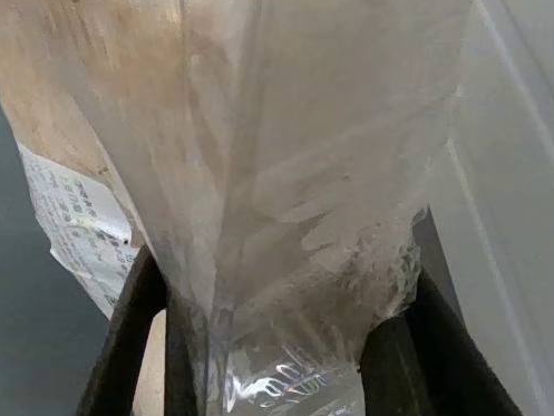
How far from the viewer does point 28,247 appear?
616 mm

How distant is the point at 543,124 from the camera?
0.26m

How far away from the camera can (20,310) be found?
0.68 meters

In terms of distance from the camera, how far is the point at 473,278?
307 millimetres

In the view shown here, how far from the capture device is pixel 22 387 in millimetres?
783

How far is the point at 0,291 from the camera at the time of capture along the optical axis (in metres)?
0.66

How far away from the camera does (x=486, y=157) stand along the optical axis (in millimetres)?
305

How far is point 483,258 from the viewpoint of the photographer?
30.0 centimetres
